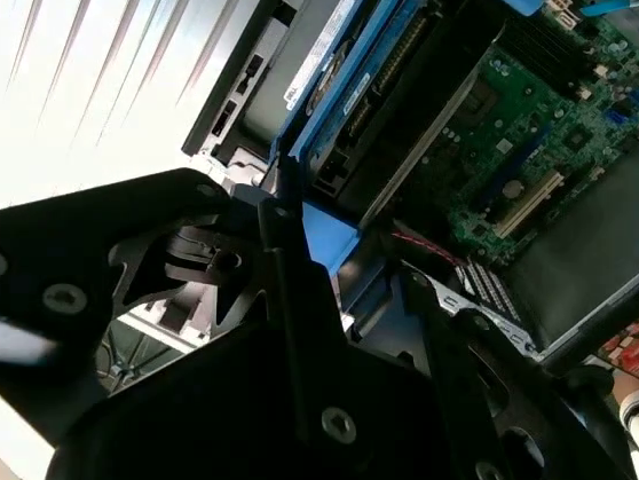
From the camera's viewpoint, the farther of the spot at x=211, y=25 and the spot at x=433, y=312 is the spot at x=211, y=25.
From the camera's viewpoint, the farther of the spot at x=58, y=16 and the spot at x=211, y=6 is the spot at x=58, y=16.
From the camera's viewpoint, the farther of the spot at x=20, y=278 and the spot at x=168, y=26 is the spot at x=168, y=26.
Measured in 3D, the distance from the spot at x=168, y=26 to the spot at x=433, y=312 is 42.3 cm.
The depth of the spot at x=87, y=85 is 45.1 cm.
